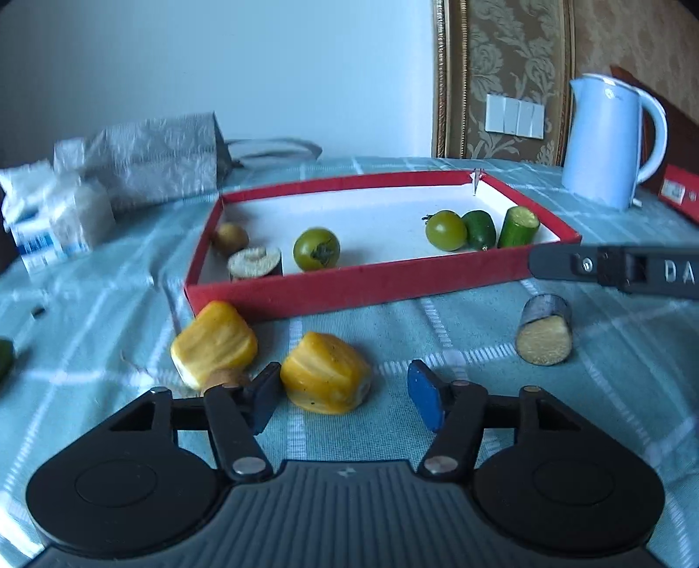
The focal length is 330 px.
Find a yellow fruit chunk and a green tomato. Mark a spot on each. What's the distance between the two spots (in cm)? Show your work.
Yellow fruit chunk: pixel (326, 377), depth: about 14.2 cm
Green tomato: pixel (445, 229), depth: about 25.8 cm
Offset in the image plane: about 12.7 cm
Depth offset = 25.8 - 14.2 = 11.6 cm
Total distance = sqrt(offset in the image plane^2 + depth offset^2) = sqrt(12.7^2 + 11.6^2) = 17.2 cm
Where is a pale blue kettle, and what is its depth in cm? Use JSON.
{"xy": [603, 170], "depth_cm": 39.7}
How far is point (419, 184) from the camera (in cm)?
37.1
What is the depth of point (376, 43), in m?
0.57
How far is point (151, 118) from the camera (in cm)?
58.6
